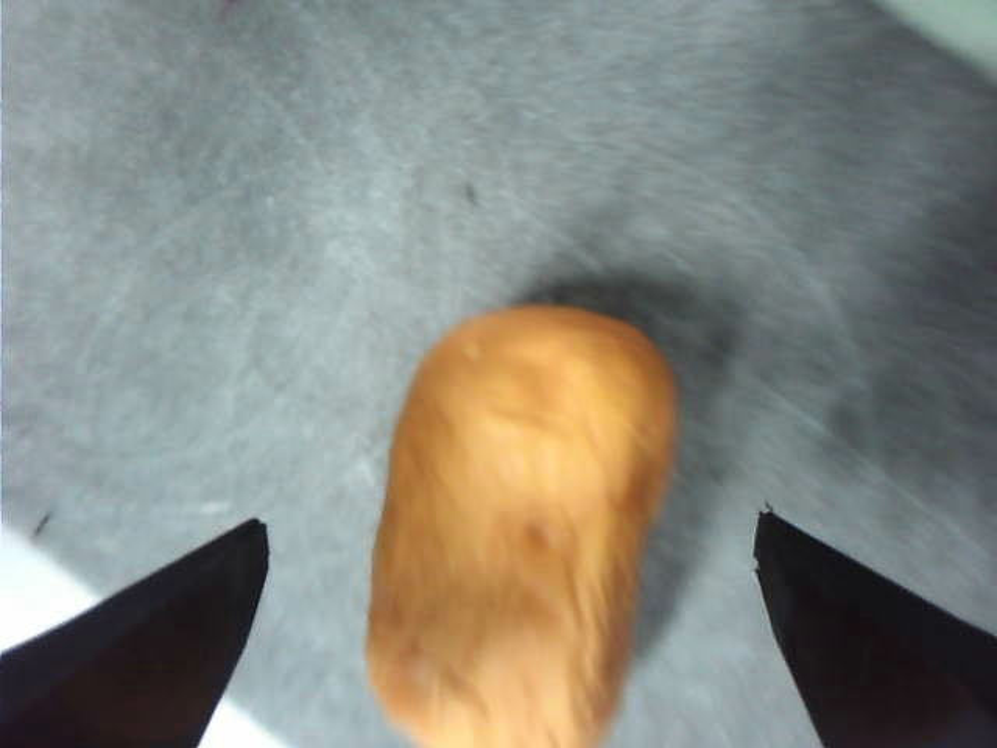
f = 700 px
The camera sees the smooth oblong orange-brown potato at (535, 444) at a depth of 0.11 meters.
